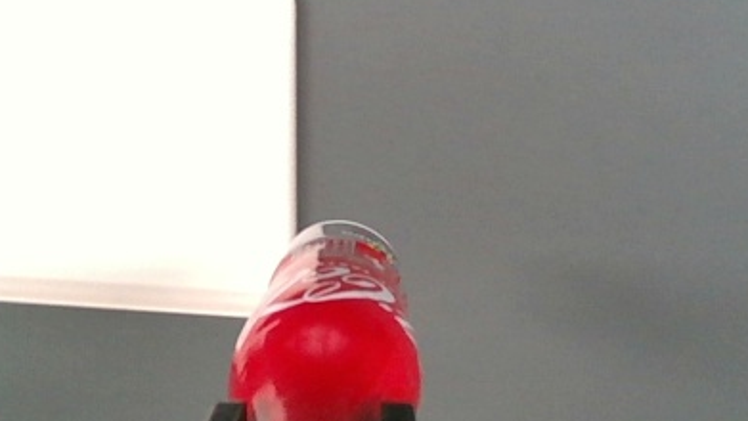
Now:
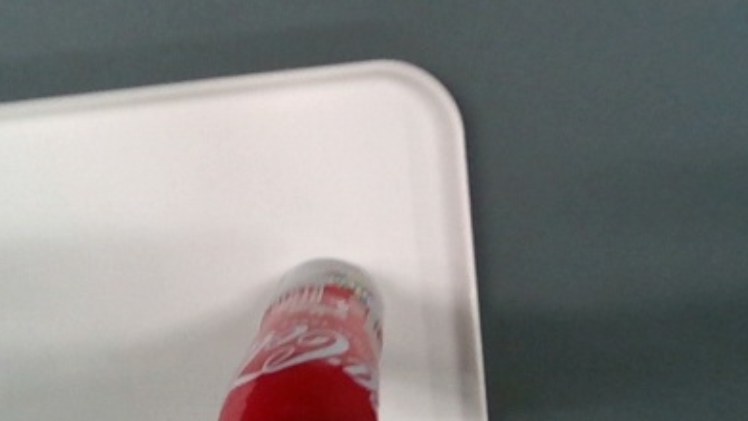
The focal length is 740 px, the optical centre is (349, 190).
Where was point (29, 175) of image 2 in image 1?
[32, 8]
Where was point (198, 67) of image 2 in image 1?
out of view
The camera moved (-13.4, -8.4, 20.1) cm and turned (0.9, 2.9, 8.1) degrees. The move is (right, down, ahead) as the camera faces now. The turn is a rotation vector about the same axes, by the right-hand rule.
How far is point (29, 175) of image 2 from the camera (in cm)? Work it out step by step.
In image 1: (32, 8)
Lens distortion: small
With the camera's turn undone = (32, 8) rotated by (-0.9, -2.9, -8.1) degrees = (-34, 66)
Parallax in y = 66 - 175 = -109 px
Pixels from centre = 66 - 190 = -124 px
Depth = (focal length * move down - pixels from centre * move ahead) / parallax = (740 * (-8.4) - (-124) * 20.1) / (-109) = (-6216 - (-2492.4)) / (-109) = -3723.6 / (-109) = 34.2 cm
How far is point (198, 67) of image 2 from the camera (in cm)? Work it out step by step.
In image 1: out of view, so can't triangulate
Depth by eye ~ 32.8 cm
